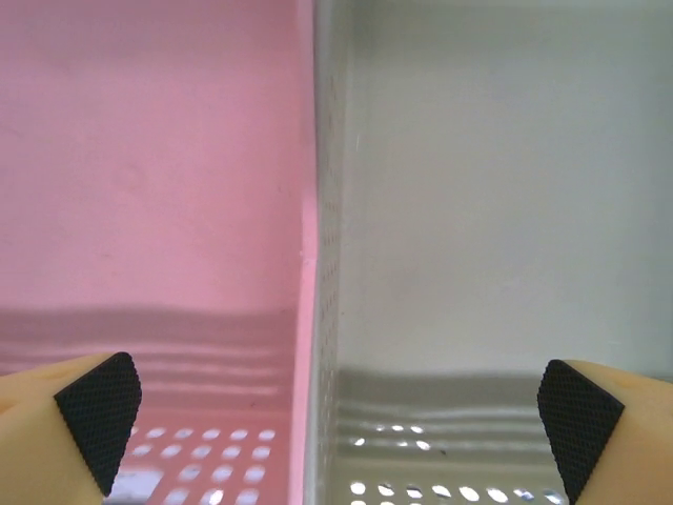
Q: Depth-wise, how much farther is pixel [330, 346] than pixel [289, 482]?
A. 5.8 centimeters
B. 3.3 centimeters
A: A
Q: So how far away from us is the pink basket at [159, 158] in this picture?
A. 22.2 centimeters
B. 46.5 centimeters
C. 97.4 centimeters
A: A
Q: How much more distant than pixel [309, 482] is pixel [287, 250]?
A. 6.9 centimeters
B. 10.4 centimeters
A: A
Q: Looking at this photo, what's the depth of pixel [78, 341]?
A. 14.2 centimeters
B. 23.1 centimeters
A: B
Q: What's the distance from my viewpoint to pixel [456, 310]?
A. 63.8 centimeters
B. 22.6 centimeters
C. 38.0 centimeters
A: B
